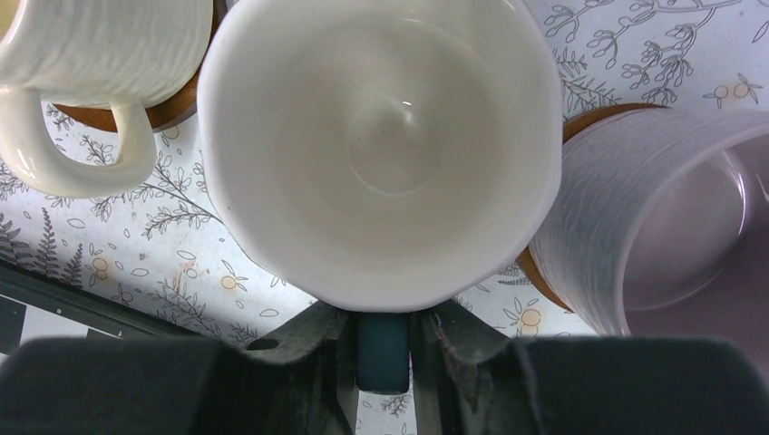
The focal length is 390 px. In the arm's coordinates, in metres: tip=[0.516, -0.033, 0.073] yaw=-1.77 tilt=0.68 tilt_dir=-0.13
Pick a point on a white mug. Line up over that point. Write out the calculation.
White mug: at (380, 101)
Going straight down, the gripper lands at: (386, 270)
Error right in the picture ≈ -0.003 m
Error up in the picture ≈ 0.064 m
Picture right, in the arm's axes = (cos(yaw), sin(yaw)) = (cos(-1.77), sin(-1.77)) = (-0.198, -0.980)
Picture up, in the arm's axes = (-sin(yaw), cos(yaw)) = (0.980, -0.198)
Move = error right × picture right + error up × picture up = -0.003 × (-0.198, -0.980) + 0.064 × (0.980, -0.198) = (0.063, -0.010) m
Target = tip + move = (0.516, -0.033) + (0.063, -0.010) = (0.579, -0.043) m
Distance to move = √(0.063² + (-0.010)²) = 0.064 m
Lined up already (within 0.02 m)? 0.064 ≥ 0.02, so no
